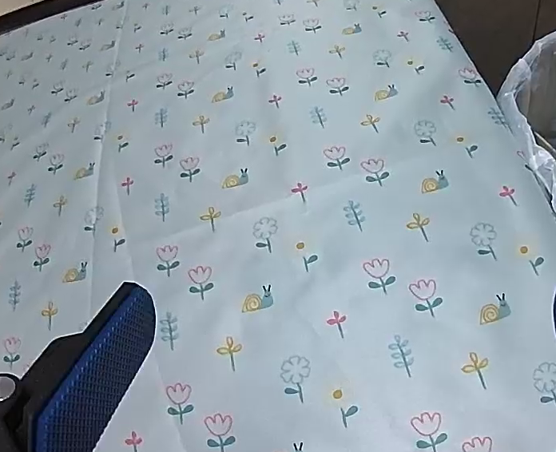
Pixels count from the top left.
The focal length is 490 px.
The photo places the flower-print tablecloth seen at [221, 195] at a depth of 344 millimetres.
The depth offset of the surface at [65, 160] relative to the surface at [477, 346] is 156 millimetres.
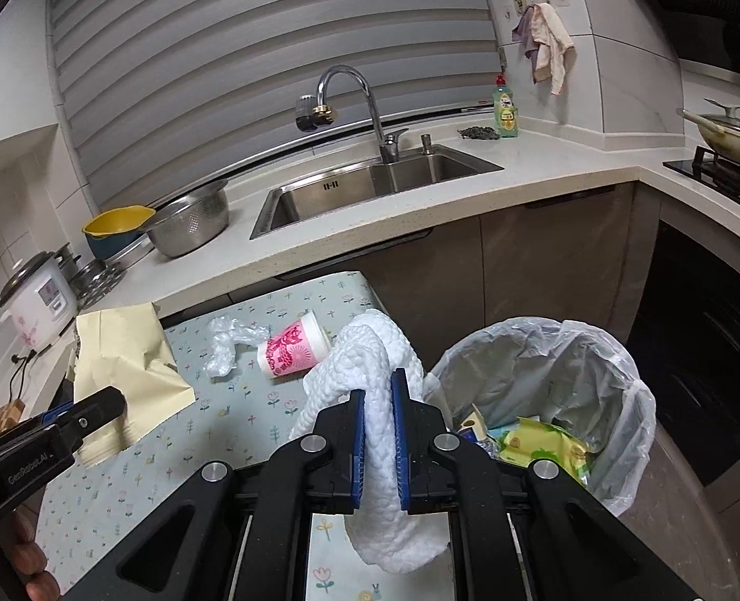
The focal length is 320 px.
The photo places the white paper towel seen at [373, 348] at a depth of 135 millimetres.
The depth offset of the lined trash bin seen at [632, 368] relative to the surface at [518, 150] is -505 millimetres.
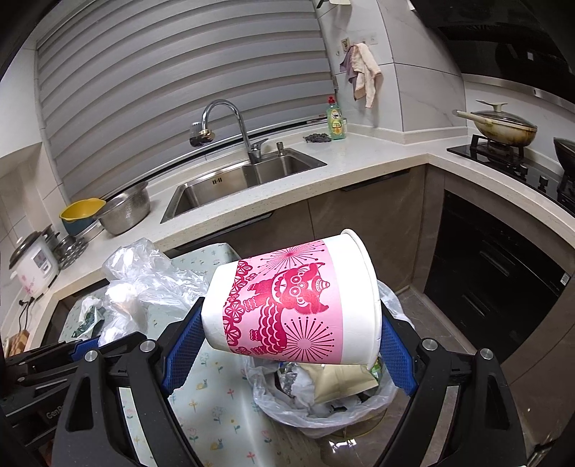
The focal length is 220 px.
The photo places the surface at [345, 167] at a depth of 645 millimetres.
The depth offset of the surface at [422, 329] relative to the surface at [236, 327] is 806 millimetres.
